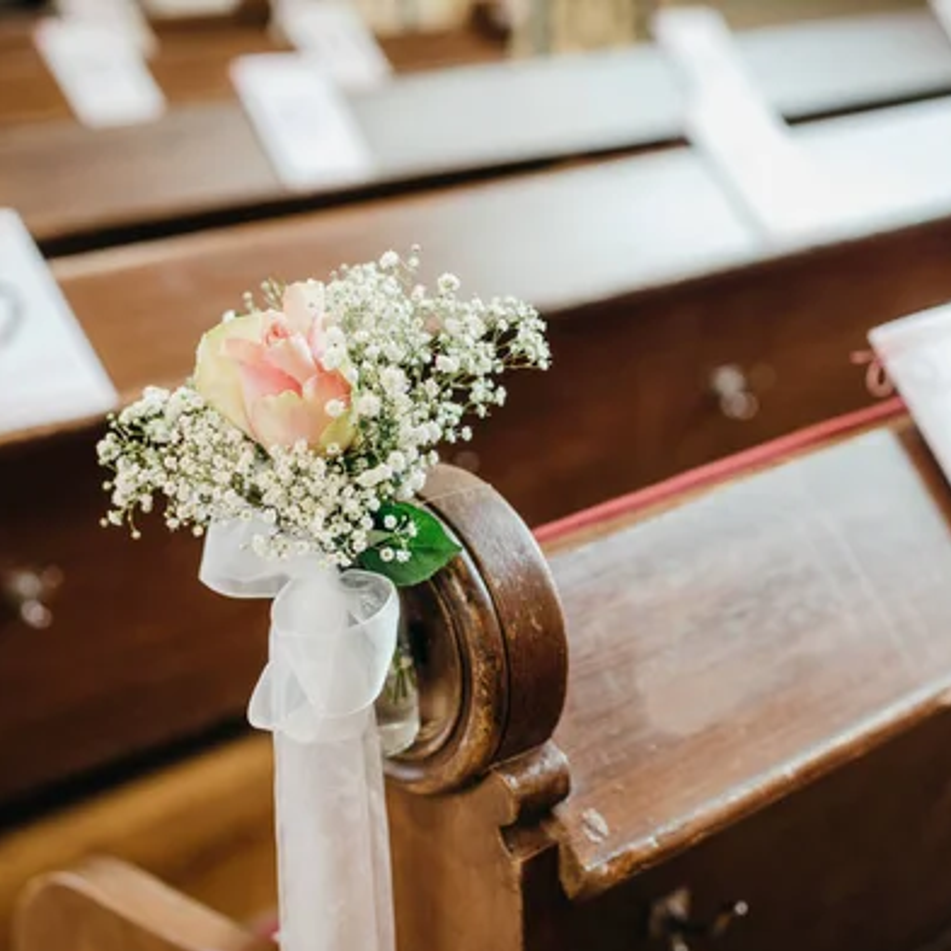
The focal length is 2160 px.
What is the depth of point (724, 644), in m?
1.107
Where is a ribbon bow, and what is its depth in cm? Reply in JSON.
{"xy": [308, 635], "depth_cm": 92.5}
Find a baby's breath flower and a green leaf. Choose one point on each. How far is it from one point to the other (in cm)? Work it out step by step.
Baby's breath flower: at (388, 415), depth ≈ 90.1 cm
Green leaf: at (417, 545), depth ≈ 94.2 cm
Offset in the image plane ≈ 5.6 cm
Depth offset = 94.2 − 90.1 = 4.1 cm
Straight-line distance = √(offset in the image plane² + depth offset²) = √(5.6² + 4.1²) = 6.9 cm
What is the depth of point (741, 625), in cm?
111.9
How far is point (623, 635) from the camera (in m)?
1.079
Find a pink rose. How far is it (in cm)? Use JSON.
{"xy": [277, 376], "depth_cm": 87.7}
